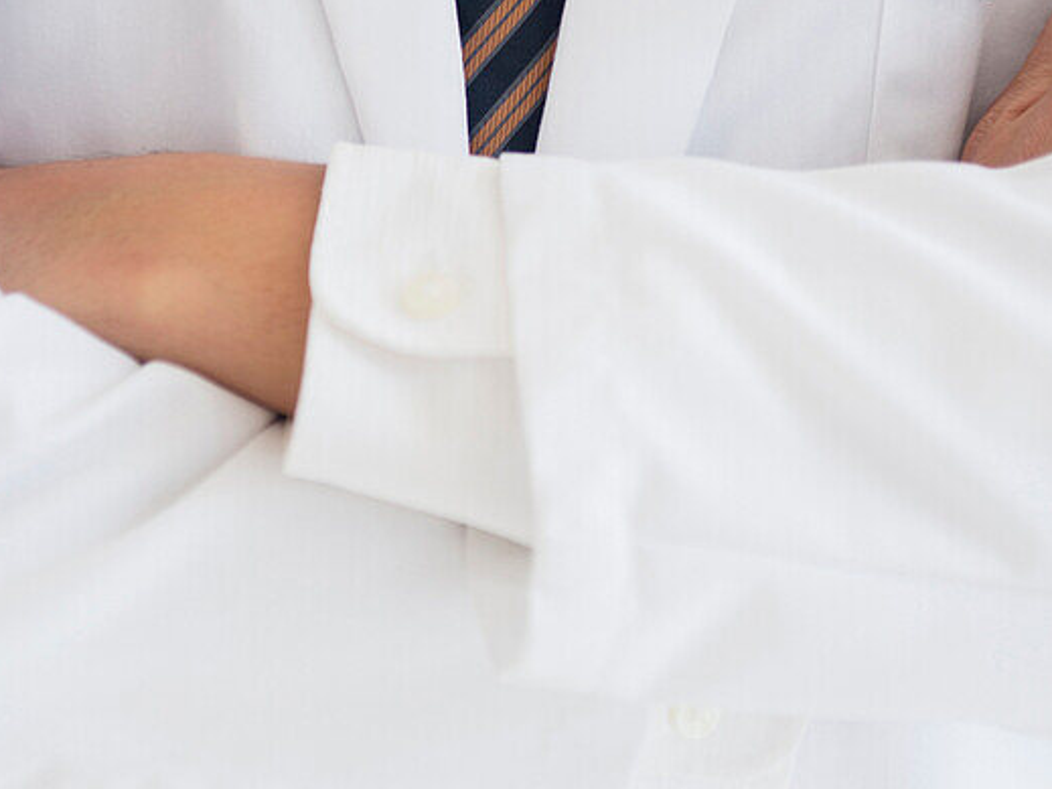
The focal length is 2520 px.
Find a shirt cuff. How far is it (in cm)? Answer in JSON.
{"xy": [412, 341], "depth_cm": 47.0}
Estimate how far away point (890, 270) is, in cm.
47.2
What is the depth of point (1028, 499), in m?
0.457
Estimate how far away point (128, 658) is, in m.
0.476
